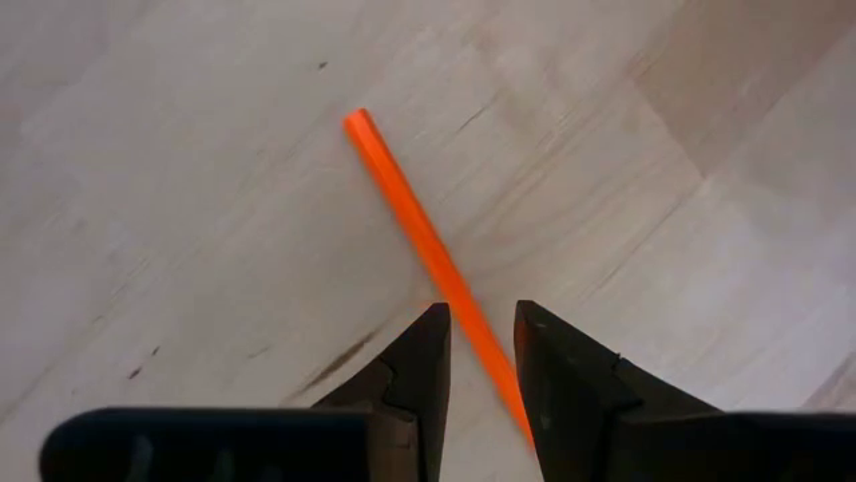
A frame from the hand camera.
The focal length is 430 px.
Q1. Operator check: the orange pencil at (372, 149) left or right of TCP?
A1. Left

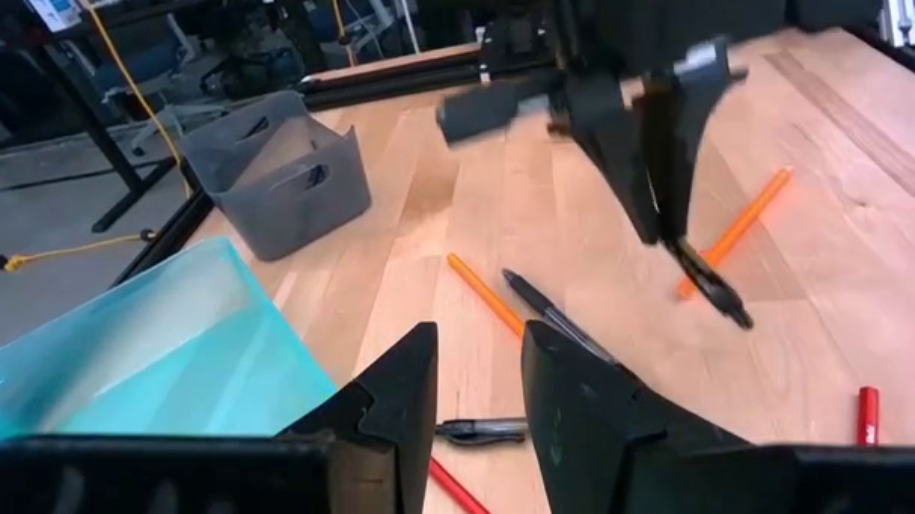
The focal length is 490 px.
Q2. Operator check: the pen at (528, 293) left or right of TCP?
A2. Right

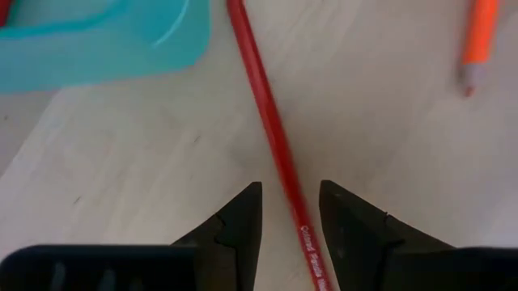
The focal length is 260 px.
Q3. Operator check: the orange pencil at (484, 12) left or right of TCP?
A3. Right

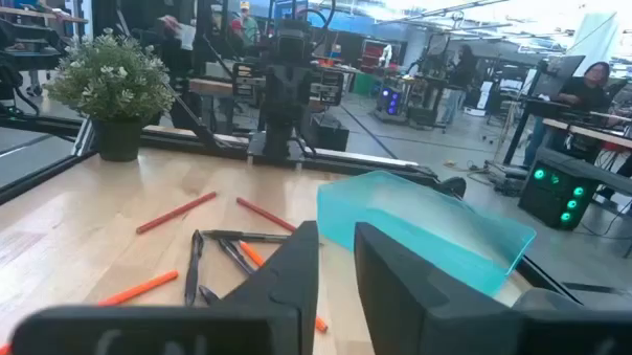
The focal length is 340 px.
Q4. Operator check: the black pen at (198, 241) left or right of TCP?
A4. Left

